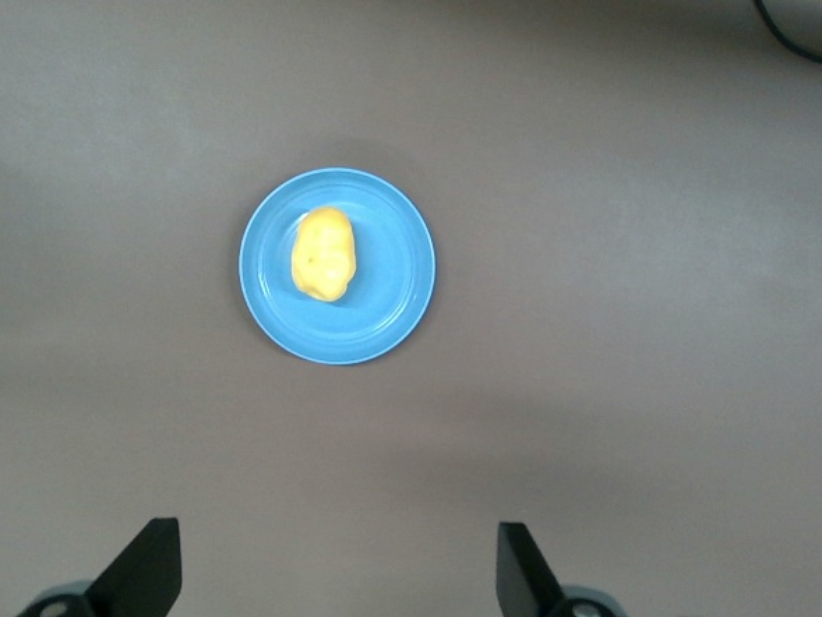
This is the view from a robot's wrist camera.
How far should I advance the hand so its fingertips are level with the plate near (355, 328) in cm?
41.1
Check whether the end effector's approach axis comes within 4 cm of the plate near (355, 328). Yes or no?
yes
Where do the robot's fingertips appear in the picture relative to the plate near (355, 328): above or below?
below
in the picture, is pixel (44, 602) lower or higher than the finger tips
lower
